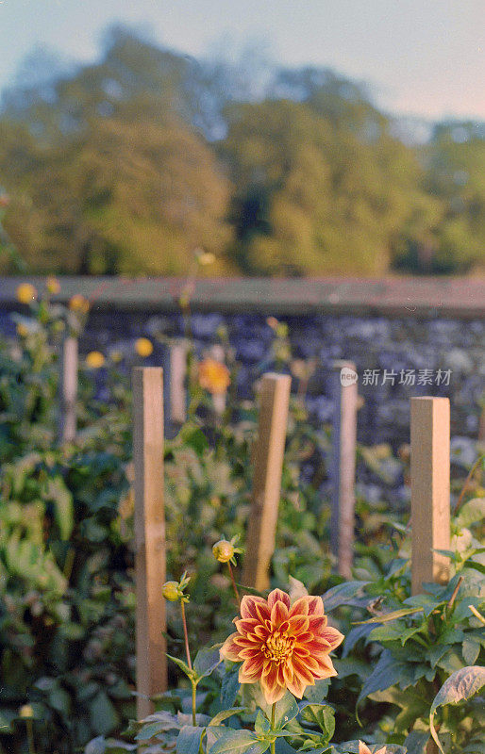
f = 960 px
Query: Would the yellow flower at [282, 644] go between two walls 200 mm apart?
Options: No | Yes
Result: Yes
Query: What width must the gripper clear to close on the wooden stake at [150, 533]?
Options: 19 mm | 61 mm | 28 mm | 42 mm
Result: 42 mm
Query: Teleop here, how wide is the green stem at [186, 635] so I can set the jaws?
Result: 4 mm
